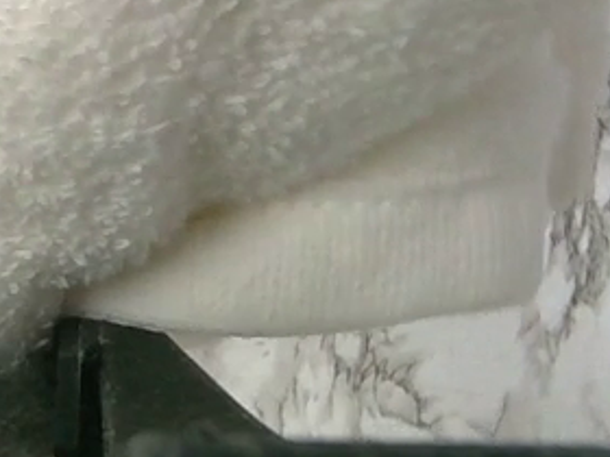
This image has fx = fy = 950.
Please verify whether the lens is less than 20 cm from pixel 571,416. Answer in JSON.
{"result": false}

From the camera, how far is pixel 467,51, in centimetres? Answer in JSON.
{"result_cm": 9.4}

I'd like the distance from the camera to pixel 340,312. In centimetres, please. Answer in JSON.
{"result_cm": 10.9}

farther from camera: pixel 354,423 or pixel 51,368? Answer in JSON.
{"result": "pixel 354,423"}

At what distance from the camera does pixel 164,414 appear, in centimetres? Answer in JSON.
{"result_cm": 8.1}

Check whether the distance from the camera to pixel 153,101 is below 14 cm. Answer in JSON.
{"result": true}

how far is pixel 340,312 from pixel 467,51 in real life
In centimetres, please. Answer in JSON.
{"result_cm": 3.2}

